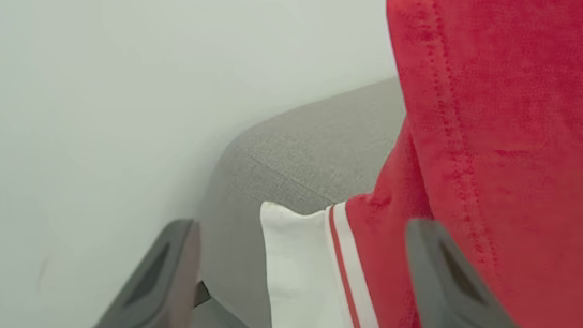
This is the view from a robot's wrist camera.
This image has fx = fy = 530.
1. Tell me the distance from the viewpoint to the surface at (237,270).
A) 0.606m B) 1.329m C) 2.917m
A) 0.606m
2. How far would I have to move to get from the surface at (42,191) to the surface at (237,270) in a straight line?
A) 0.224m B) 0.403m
A) 0.224m
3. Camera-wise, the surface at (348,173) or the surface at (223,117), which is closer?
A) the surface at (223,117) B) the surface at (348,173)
B) the surface at (348,173)
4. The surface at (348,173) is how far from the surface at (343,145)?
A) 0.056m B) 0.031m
A) 0.056m
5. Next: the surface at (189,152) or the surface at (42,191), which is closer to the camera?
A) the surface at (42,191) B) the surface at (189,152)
A) the surface at (42,191)
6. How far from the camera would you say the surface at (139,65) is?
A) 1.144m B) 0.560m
B) 0.560m
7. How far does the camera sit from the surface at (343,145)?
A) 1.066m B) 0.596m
B) 0.596m
